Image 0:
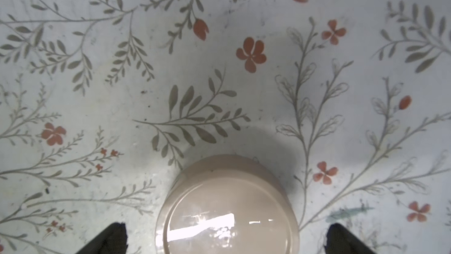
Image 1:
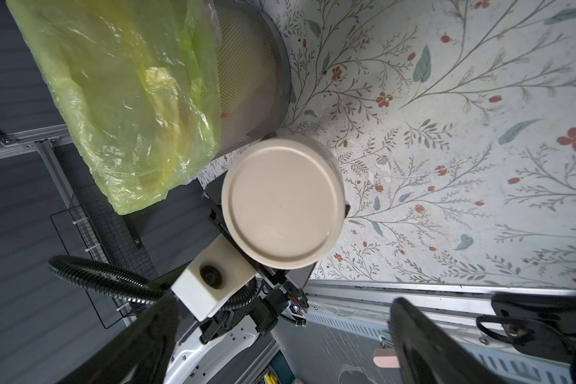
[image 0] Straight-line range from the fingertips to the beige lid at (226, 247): 0.9 in.
